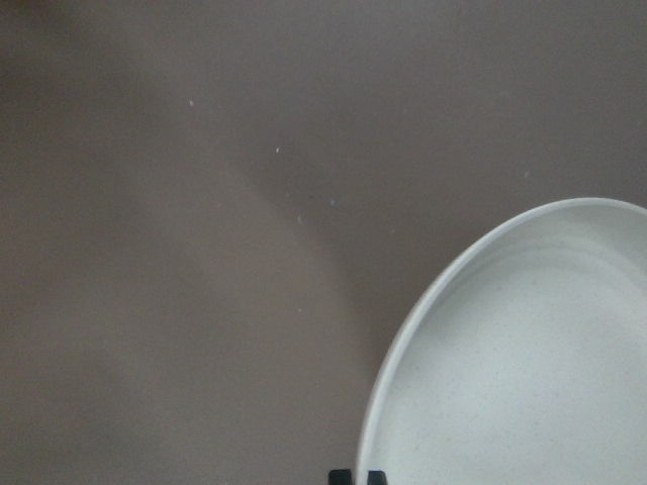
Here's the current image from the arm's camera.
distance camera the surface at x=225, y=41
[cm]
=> 22.3 cm
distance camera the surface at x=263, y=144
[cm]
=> 22.3 cm
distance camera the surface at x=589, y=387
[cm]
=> 20.9 cm
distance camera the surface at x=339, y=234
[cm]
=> 22.5 cm
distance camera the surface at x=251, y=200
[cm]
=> 22.2 cm
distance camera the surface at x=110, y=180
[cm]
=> 21.7 cm
